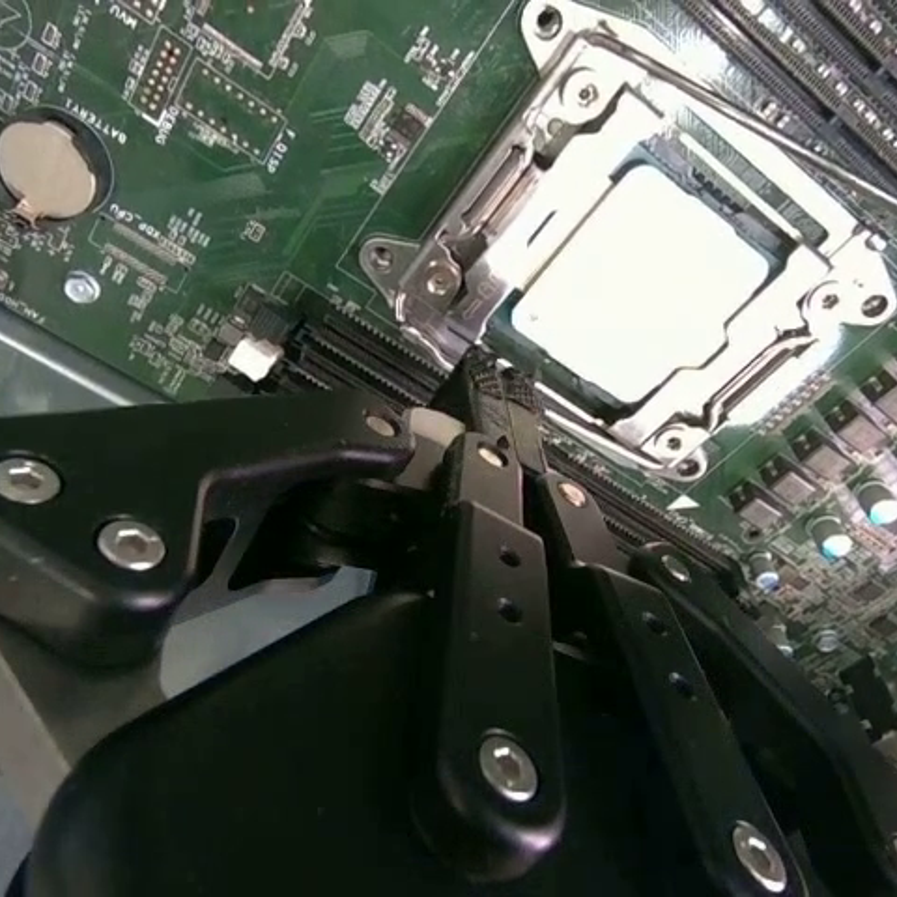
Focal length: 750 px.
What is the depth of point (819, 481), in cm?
18.9
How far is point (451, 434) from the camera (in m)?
0.130
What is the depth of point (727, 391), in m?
0.172
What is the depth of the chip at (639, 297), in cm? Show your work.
Actual size ≈ 4.3 cm
Edges: (580, 375), (709, 208)
Size in pixels = sqrt((709 - 580)^2 + (375 - 208)^2) = 211 px
Distance from the camera = focal length * actual size / size in pixels = 750 * 4.3 / 211 = 15.3 cm
